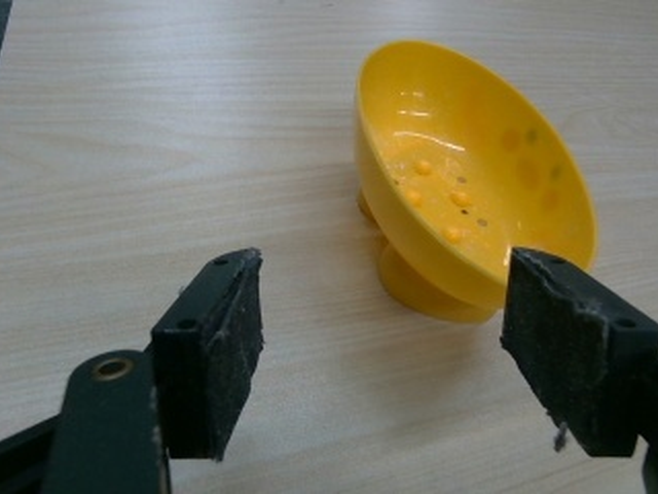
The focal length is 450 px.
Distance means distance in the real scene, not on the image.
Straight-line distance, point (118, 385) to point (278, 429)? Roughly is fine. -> 0.09 m.
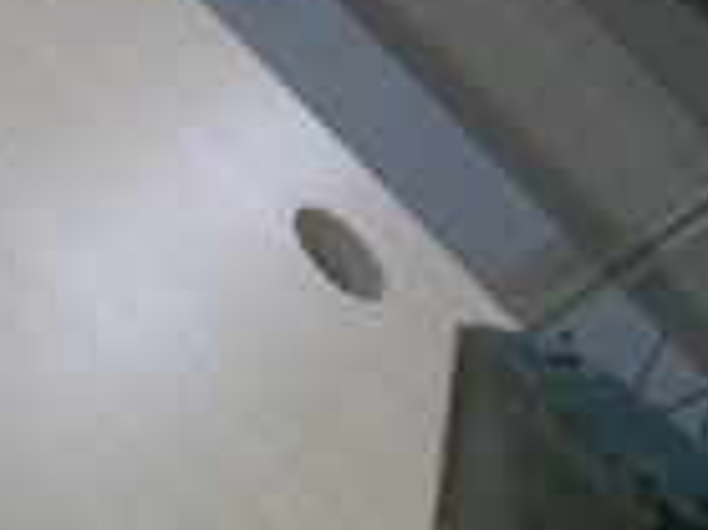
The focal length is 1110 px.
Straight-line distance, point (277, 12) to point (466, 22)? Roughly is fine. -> 0.86 m.
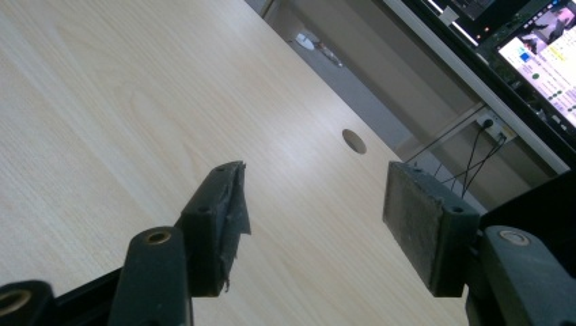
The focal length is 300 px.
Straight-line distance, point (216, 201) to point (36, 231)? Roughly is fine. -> 0.16 m.
